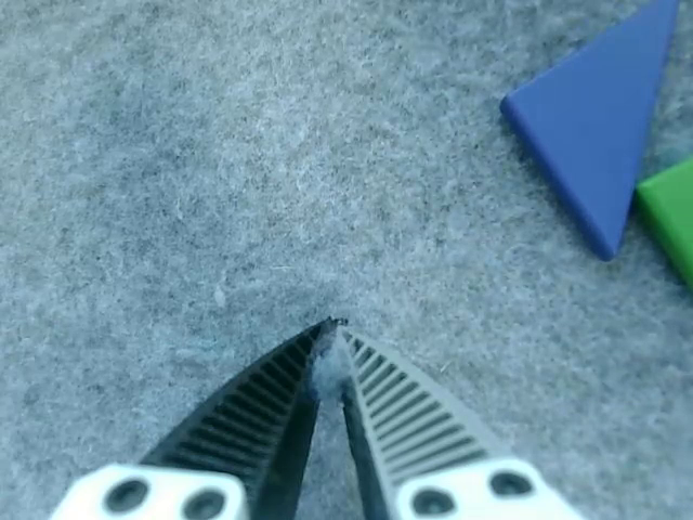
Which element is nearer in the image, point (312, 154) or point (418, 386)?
point (418, 386)

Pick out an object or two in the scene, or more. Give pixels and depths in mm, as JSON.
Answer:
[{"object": "dark blue triangle", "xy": [600, 120], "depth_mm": 111}]

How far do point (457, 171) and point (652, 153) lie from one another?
4.5 cm

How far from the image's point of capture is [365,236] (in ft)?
0.430

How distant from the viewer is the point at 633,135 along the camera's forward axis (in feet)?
0.360

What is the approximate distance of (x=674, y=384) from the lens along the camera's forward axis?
0.111 m

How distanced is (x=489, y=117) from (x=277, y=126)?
5.8cm

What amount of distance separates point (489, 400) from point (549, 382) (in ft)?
0.048

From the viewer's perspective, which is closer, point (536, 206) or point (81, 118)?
point (536, 206)

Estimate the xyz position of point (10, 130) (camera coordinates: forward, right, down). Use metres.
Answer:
(0.163, -0.112, -0.043)

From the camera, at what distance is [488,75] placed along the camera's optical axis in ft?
0.415

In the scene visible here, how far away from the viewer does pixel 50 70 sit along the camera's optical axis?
16.1 cm

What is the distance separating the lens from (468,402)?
0.399 ft

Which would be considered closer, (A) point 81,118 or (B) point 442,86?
(B) point 442,86

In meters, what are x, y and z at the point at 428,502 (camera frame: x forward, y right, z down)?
(0.072, 0.012, 0.035)

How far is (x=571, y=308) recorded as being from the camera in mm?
117

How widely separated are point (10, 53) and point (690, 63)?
203 mm

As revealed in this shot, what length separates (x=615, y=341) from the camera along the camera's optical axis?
0.114 metres
